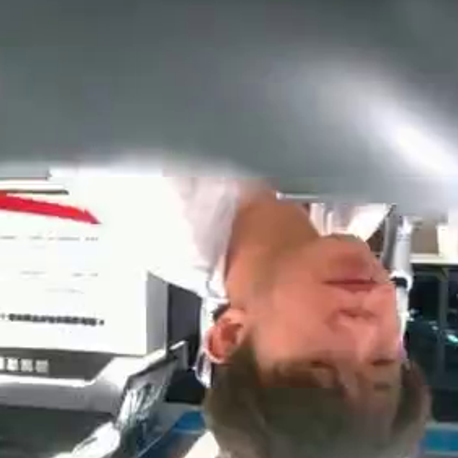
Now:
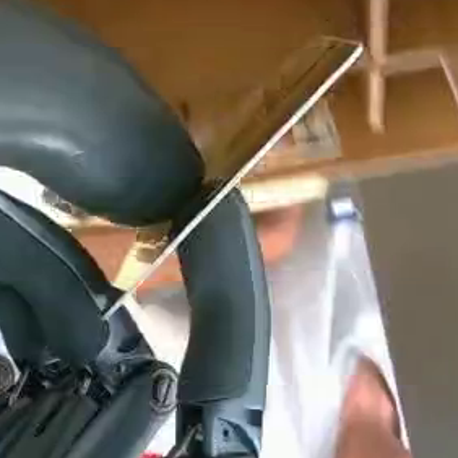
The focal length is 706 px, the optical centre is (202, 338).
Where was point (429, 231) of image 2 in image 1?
out of view
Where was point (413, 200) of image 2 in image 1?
out of view
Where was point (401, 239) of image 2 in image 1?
out of view
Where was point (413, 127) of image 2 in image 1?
out of view
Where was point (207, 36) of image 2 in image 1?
out of view
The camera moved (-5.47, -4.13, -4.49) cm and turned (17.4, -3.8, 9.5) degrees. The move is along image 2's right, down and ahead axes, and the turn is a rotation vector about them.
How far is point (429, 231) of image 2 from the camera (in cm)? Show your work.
In image 1: out of view, so can't triangulate
Depth ≈ 36.3 cm
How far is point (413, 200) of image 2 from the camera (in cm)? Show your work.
In image 1: out of view, so can't triangulate
Depth ≈ 37.3 cm
